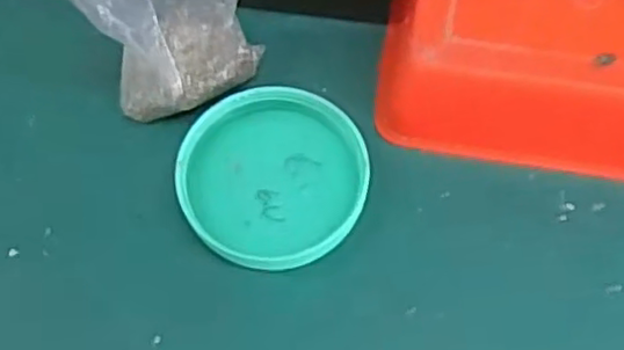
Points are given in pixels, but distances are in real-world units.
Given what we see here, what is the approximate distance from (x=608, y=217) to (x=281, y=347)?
0.12 metres

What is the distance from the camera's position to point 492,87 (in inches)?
10.15

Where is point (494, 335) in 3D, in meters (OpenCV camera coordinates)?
(0.059, 0.052, 0.254)

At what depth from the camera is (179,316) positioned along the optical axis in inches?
10.16

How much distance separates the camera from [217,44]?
0.917 feet

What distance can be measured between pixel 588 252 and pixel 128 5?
0.590ft

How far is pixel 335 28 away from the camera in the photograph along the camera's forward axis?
310 mm

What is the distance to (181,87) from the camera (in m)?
0.28

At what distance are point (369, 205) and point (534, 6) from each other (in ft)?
0.29

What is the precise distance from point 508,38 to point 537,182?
54 millimetres

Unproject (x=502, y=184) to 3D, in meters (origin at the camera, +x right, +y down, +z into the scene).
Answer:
(0.068, 0.003, 0.276)

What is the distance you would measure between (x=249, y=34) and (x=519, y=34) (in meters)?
0.11

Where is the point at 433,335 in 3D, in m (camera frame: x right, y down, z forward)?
(0.040, 0.053, 0.254)

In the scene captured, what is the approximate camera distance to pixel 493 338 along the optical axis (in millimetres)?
253

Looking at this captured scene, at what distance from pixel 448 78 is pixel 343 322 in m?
0.09

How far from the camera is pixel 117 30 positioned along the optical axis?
10.18 inches

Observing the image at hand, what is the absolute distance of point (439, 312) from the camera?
0.26m

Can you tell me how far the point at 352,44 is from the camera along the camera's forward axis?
308 mm
